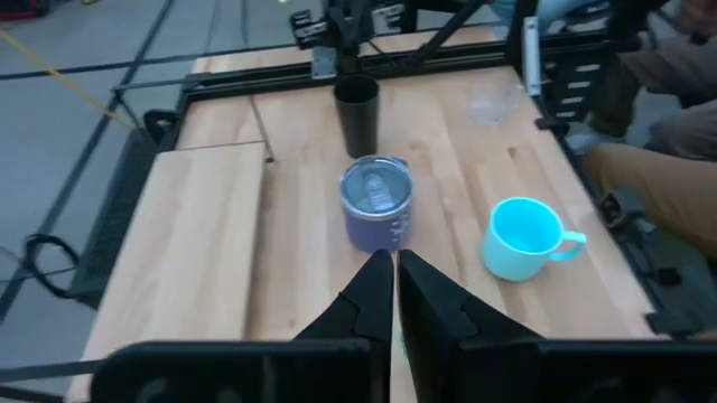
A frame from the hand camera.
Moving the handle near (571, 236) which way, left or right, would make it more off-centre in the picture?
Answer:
Right
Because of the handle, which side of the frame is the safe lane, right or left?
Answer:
Left
